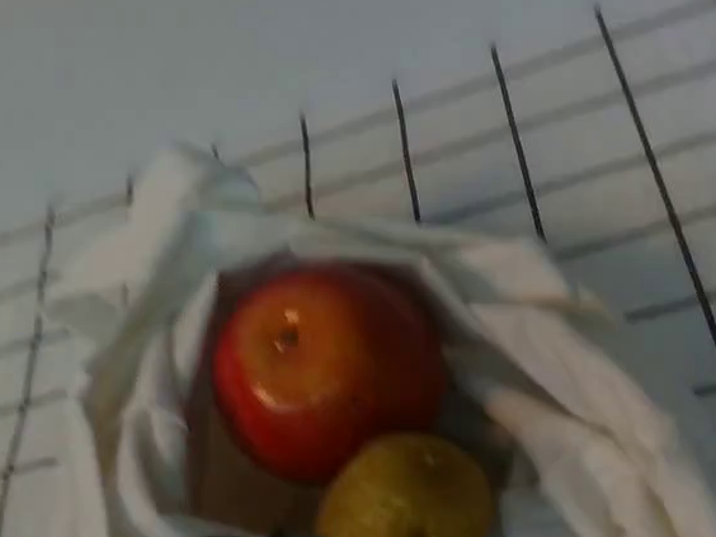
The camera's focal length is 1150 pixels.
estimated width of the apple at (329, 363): 0.08 m
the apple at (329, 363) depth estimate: 0.39 m
